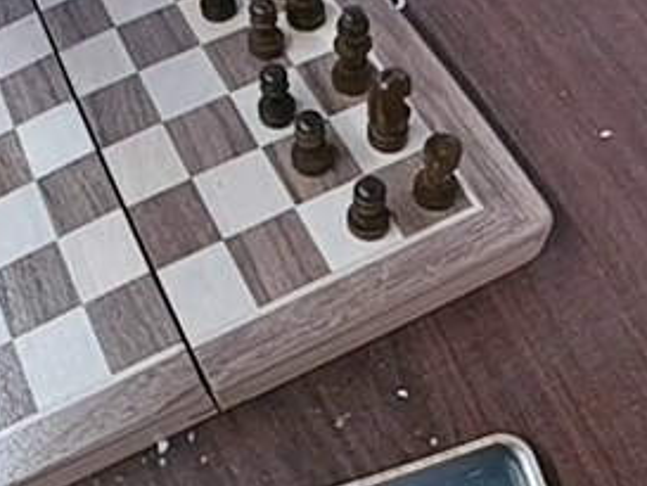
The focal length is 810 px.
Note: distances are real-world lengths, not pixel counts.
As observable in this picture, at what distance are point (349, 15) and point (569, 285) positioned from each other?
0.14m

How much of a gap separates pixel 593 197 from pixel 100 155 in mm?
206

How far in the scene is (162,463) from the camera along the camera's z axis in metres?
0.28

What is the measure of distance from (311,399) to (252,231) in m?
0.07

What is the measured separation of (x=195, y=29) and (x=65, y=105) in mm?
66

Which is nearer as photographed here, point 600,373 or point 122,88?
point 600,373

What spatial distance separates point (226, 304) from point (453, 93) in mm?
128

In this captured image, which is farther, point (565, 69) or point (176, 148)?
point (565, 69)

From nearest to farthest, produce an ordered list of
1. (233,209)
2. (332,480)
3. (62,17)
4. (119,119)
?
(332,480) < (233,209) < (119,119) < (62,17)

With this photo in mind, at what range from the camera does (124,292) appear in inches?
11.30

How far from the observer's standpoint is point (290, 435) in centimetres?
28.8

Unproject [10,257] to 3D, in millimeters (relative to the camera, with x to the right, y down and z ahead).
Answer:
(-121, 5, 295)

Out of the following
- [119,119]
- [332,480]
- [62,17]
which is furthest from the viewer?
[62,17]

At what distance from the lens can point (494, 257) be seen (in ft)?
0.97

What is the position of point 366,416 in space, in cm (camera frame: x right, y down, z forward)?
(1.6, 6.3, 29.1)

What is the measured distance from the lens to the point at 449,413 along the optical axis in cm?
29.1

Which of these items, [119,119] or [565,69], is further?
[565,69]

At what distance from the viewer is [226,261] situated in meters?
0.29

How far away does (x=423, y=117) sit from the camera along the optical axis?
0.32 meters

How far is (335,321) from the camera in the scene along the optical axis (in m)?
0.28

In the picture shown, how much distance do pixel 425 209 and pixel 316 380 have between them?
0.248ft

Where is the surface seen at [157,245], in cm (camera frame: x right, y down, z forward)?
(-6.1, 0.1, 29.5)

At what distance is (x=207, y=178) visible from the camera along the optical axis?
30.8cm
